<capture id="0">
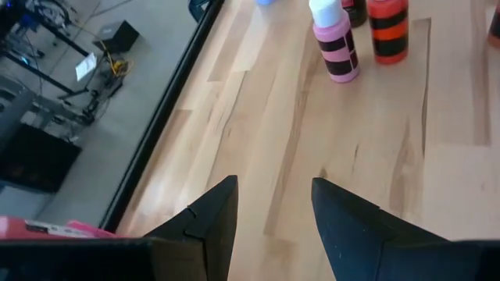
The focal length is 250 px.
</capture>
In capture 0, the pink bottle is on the right.
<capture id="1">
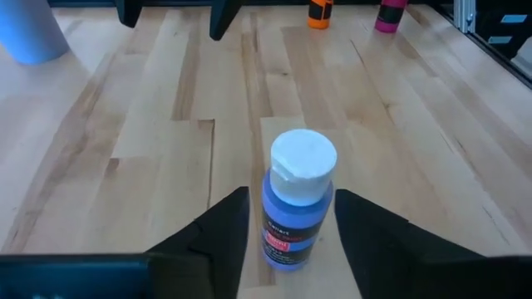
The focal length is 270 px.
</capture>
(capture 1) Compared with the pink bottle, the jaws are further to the left in the image.
